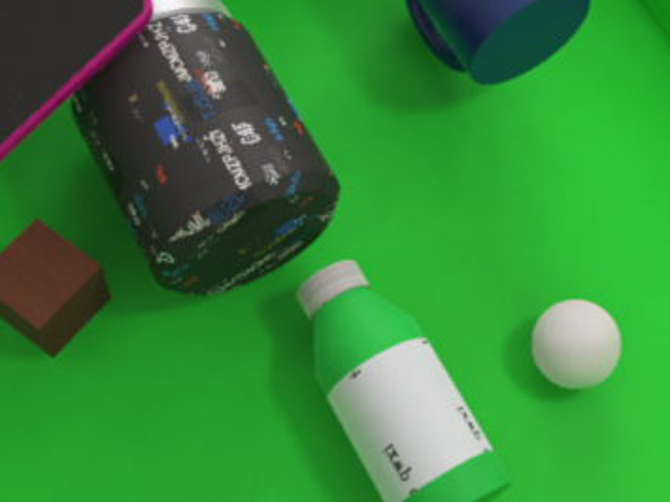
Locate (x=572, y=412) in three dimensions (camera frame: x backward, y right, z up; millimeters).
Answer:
(-485, 108, -74)

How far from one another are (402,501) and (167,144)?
0.556 ft

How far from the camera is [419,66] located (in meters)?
0.559

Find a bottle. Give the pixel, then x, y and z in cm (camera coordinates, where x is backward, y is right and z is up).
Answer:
(399, 406), at (-43.2, 2.6, -6.2)

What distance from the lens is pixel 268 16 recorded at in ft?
1.858

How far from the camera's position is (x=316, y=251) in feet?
1.677

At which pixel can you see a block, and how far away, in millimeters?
[44,287], 458 millimeters

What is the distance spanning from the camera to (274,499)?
46.3cm

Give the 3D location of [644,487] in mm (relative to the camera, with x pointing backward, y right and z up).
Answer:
(-473, 138, -106)

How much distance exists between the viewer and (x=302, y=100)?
0.546 meters

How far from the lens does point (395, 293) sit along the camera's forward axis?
0.505 metres

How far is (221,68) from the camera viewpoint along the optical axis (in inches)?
17.73

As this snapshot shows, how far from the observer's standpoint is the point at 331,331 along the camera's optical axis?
0.453 m
